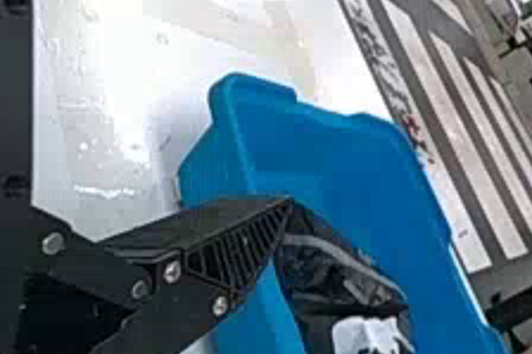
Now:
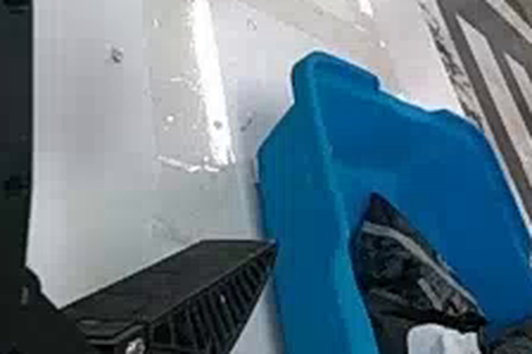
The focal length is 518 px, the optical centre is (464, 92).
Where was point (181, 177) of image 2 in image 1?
[100, 204]
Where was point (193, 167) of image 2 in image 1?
[112, 192]
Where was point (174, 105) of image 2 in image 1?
[87, 132]
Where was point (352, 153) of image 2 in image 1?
[273, 161]
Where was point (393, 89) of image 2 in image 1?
[312, 92]
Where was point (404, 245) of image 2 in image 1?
[327, 252]
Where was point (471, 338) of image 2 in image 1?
[392, 323]
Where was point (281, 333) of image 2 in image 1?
[211, 343]
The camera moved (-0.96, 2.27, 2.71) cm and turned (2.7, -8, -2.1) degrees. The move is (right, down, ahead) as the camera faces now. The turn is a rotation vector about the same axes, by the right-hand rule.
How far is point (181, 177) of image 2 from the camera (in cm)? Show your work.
Match in image 1: (100, 204)
Lens distortion: small
With the camera's turn undone = (100, 204) rotated by (-2.7, 8, 2.1) degrees = (192, 208)
Parallax in y = 208 - 177 = 31 px
Pixels from centre = 208 - 92 = 116 px
Depth = (focal length * move down - pixels from centre * move ahead) / parallax = (518 * 2.27 - 116 * 2.71) / 31 = (1175.86 - 314.36) / 31 = 861.5 / 31 = 27.8 cm
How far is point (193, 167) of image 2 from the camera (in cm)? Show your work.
Match in image 1: (112, 192)
Lens distortion: small
With the camera's turn undone = (112, 192) rotated by (-2.7, 8, 2.1) degrees = (203, 198)
Parallax in y = 198 - 167 = 31 px
Pixels from centre = 198 - 92 = 106 px
Depth = (focal length * move down - pixels from centre * move ahead) / parallax = (518 * 2.27 - 106 * 2.71) / 31 = (1175.86 - 287.26) / 31 = 888.6 / 31 = 28.7 cm
